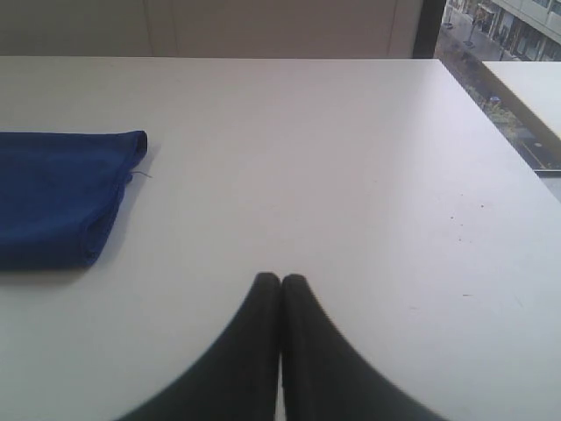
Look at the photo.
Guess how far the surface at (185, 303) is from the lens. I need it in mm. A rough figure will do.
303
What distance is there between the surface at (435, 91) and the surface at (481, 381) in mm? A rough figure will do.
427
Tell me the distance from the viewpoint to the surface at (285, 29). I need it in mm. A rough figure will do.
815
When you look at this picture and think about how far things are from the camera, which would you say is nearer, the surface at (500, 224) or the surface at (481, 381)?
surface at (481, 381)
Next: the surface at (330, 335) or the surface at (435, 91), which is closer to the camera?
surface at (330, 335)
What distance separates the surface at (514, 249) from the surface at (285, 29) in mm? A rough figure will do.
612
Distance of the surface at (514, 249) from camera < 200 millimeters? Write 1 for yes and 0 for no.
0
